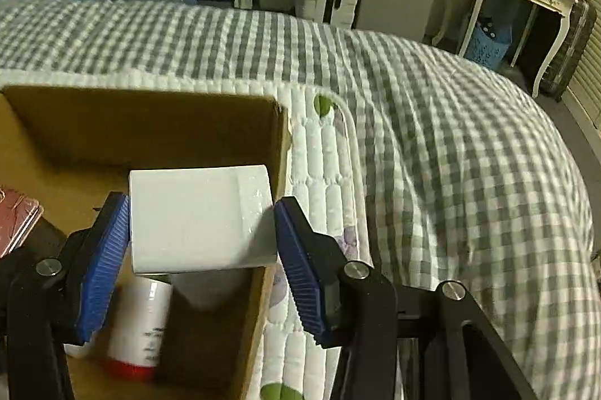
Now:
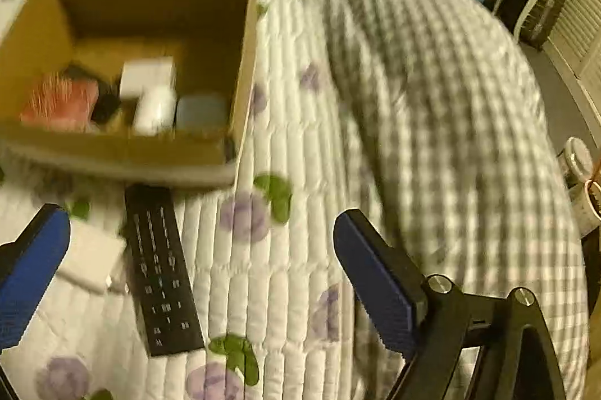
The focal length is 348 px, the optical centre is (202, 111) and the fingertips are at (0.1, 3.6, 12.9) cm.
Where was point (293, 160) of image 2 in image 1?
[311, 373]
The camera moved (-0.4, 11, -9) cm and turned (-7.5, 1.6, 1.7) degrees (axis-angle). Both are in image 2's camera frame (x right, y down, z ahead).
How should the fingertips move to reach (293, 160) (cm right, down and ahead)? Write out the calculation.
In image 1: (311, 373)
Lens distortion: too large to triangulate
Depth by eye ≈ 29.6 cm
Right of the camera ≈ 8.0 cm
Down from the camera ≈ 4.3 cm
From the fingertips = (right, down, depth) − fingertips = (8.0, 4.3, 29.6) − (0.1, 3.6, 12.9) = (7.9, 0.7, 16.7) cm
Would the fingertips close on that exact spot? no
